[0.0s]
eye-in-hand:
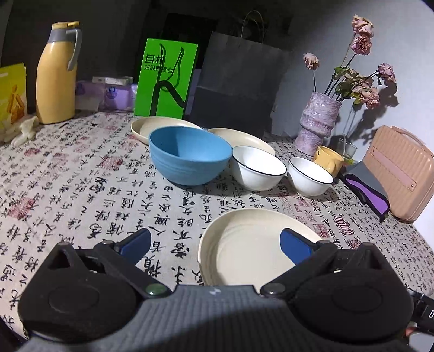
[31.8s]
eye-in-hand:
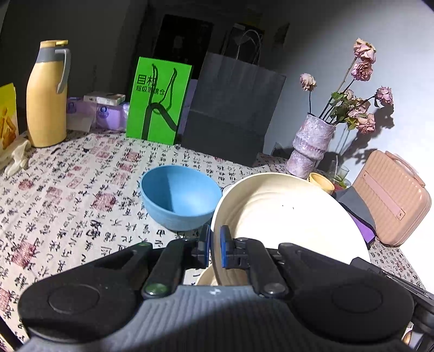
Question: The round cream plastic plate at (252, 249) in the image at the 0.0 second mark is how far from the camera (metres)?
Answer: 0.268 m

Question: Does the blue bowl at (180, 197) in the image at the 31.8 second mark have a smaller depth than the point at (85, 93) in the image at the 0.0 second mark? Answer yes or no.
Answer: yes

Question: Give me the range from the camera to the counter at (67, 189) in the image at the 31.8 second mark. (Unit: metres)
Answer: 0.349 m

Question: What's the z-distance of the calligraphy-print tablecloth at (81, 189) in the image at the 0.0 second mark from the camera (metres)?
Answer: 0.277 m

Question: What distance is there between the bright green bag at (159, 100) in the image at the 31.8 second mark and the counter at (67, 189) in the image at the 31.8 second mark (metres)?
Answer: 0.391 m

